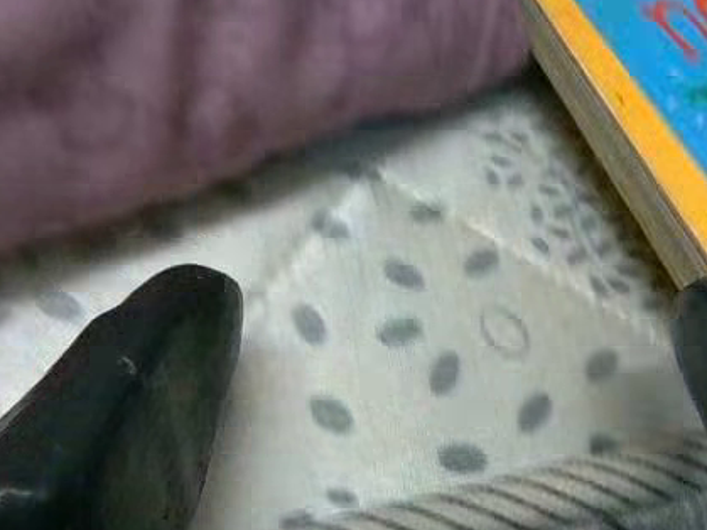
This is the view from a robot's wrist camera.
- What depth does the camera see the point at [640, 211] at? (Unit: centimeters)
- 13.2 cm
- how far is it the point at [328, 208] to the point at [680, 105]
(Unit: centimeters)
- 7.6 cm
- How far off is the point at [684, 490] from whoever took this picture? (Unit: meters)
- 0.104 m
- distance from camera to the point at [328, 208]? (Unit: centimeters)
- 13.3 cm
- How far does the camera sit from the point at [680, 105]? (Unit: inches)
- 5.4 in
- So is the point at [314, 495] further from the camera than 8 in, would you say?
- no
